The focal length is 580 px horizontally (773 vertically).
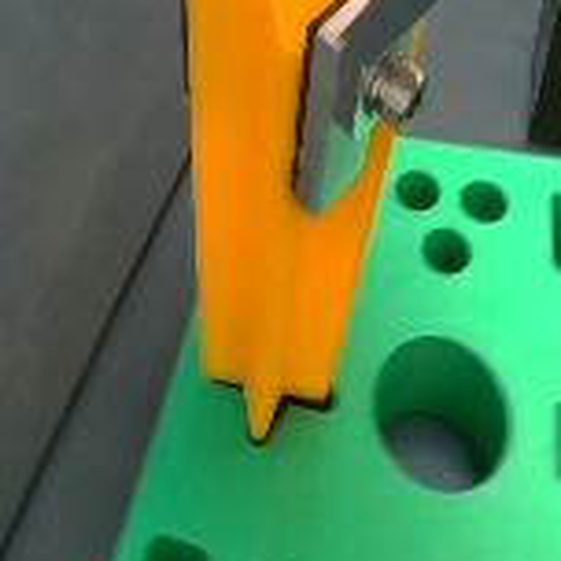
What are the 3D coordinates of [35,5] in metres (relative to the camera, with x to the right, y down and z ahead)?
(-0.147, -0.124, 0.327)

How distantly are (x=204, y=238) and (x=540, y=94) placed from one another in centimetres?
26.9

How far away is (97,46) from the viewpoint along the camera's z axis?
35.2 cm

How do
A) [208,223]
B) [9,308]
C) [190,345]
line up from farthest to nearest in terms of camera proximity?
[9,308] > [190,345] > [208,223]

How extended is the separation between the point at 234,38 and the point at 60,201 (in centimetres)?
22.1

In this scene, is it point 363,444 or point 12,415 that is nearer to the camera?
point 363,444

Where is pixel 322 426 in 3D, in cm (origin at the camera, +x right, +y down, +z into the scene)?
(1.7, 4.4, 24.1)

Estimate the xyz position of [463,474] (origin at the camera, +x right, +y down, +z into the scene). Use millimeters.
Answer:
(83, 66, 278)

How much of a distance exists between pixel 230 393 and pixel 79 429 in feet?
0.339

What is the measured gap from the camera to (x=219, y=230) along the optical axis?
0.169 metres

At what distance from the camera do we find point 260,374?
20.1cm

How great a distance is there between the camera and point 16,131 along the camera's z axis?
1.008 feet

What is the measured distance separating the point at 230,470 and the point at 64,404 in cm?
11.8

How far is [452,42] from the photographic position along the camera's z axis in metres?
0.434

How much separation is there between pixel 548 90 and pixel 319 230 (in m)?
0.251

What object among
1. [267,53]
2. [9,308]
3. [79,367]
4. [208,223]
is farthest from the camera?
[79,367]

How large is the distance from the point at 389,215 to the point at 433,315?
4.8cm

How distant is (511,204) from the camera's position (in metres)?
0.290

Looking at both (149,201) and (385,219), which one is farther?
(149,201)

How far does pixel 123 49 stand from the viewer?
1.198 ft

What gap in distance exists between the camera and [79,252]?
0.323m

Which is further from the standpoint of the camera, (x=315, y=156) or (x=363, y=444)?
(x=363, y=444)

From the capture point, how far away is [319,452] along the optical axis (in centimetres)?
23.6
